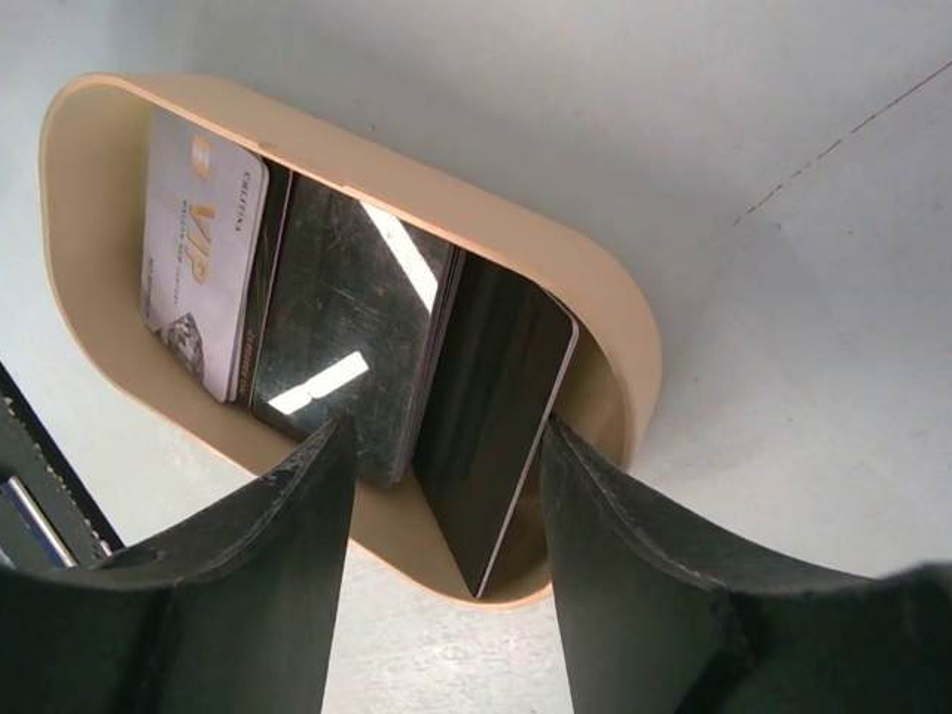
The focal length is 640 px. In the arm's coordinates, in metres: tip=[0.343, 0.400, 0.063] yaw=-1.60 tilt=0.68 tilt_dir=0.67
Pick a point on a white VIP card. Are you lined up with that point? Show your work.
White VIP card: pixel (204, 177)
Where the gripper would land if lowered vertically: (475, 403)
Error right in the image ≈ -0.088 m
Error up in the image ≈ 0.050 m
Image right, in the arm's axes = (cos(yaw), sin(yaw)) = (cos(-1.60), sin(-1.60)) = (-0.029, -1.000)
Image up, in the arm's axes = (-sin(yaw), cos(yaw)) = (1.000, -0.029)
Move = error right * image right + error up * image up = -0.088 * (-0.029, -1.000) + 0.050 * (1.000, -0.029) = (0.053, 0.087) m
Target = tip + move = (0.343, 0.400) + (0.053, 0.087) = (0.396, 0.487) m
Length of the move = sqrt(0.053^2 + 0.087^2) = 0.102 m
Lined up (within 0.02 m)? 0.102 >= 0.02, so no
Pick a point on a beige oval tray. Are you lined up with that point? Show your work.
Beige oval tray: pixel (94, 134)
Where the gripper would land if lowered vertically: (475, 403)
Error right in the image ≈ -0.128 m
Error up in the image ≈ 0.061 m
Image right, in the arm's axes = (cos(yaw), sin(yaw)) = (cos(-1.60), sin(-1.60)) = (-0.029, -1.000)
Image up, in the arm's axes = (-sin(yaw), cos(yaw)) = (1.000, -0.029)
Move = error right * image right + error up * image up = -0.128 * (-0.029, -1.000) + 0.061 * (1.000, -0.029) = (0.065, 0.126) m
Target = tip + move = (0.343, 0.400) + (0.065, 0.126) = (0.408, 0.526) m
Length of the move = sqrt(0.065^2 + 0.126^2) = 0.142 m
Lined up (within 0.02 m)? 0.142 >= 0.02, so no
